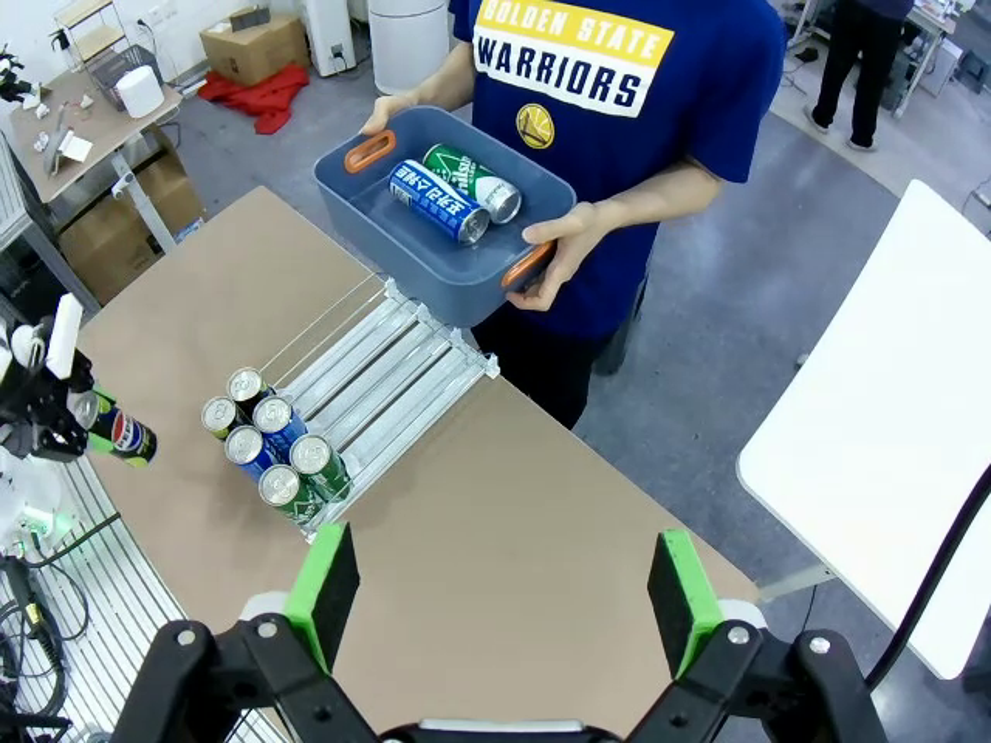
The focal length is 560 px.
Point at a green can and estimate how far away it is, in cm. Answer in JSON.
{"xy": [469, 177], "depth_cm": 65.5}
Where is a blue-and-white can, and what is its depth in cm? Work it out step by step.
Pixel: (425, 192)
Edge pixels: (425, 219), (450, 185)
Size in the image = sqrt((450 - 425)^2 + (219 - 185)^2) = 42 px
Physical size ≈ 5.0 cm
Distance = focal length * physical size / size in the image = 560 * 5.0 / 42 = 66.7 cm
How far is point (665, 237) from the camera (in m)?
2.146
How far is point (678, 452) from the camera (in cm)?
174.1
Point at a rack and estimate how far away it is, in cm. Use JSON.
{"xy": [377, 370], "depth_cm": 85.2}
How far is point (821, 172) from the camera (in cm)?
241.0
